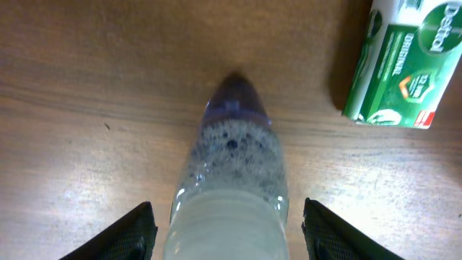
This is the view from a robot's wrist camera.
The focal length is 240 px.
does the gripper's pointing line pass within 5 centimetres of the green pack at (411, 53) no
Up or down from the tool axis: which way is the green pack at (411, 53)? up
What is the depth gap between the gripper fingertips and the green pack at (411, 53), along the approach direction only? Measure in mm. 76
